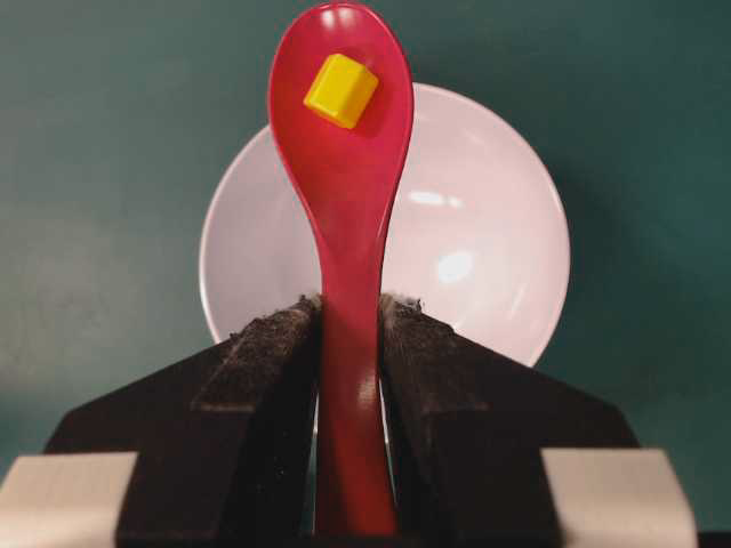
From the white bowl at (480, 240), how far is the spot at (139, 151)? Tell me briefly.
About 7.6 inches apart.
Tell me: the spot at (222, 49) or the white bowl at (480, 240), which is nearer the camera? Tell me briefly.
Pretty sure it's the white bowl at (480, 240).
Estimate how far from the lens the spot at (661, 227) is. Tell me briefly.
Looks like 13.9 inches.
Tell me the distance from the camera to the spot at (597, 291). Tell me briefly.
I'd say 13.8 inches.
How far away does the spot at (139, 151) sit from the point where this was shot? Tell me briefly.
Its depth is about 15.9 inches.
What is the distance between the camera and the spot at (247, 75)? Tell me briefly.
Around 15.9 inches.
